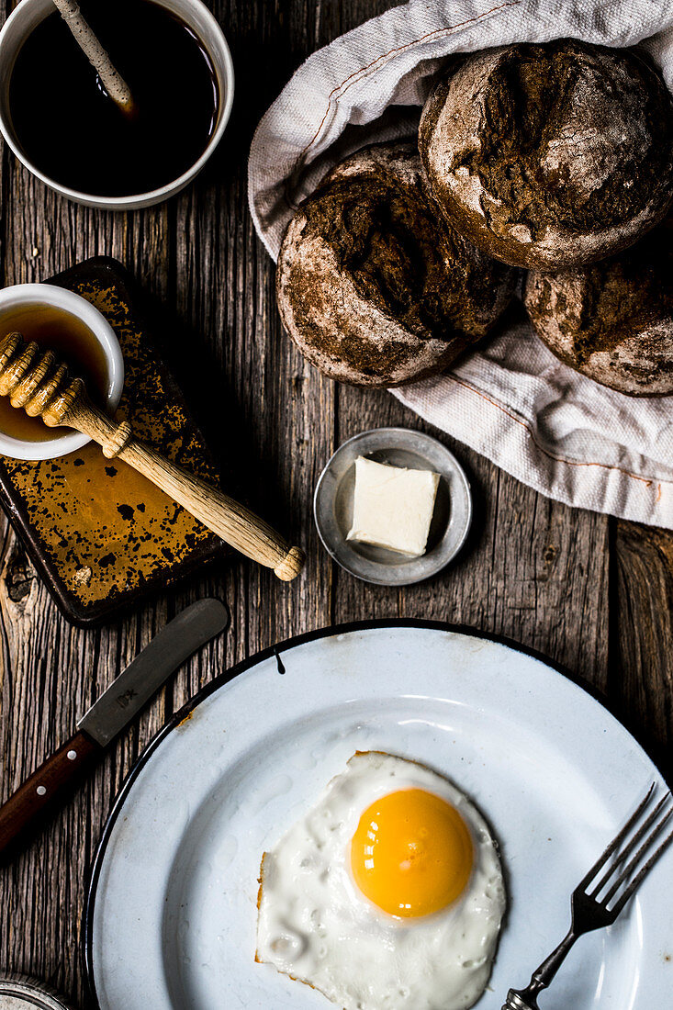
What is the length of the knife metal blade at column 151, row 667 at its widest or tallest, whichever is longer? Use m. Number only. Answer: 0.085
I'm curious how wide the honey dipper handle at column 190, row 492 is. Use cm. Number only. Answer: 1.3
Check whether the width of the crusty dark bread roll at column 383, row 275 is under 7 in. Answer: Yep.
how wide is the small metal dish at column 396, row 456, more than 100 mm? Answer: Nope.
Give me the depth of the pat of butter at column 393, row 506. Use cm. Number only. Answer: 50.6
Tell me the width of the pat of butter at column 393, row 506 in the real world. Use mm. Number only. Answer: 40
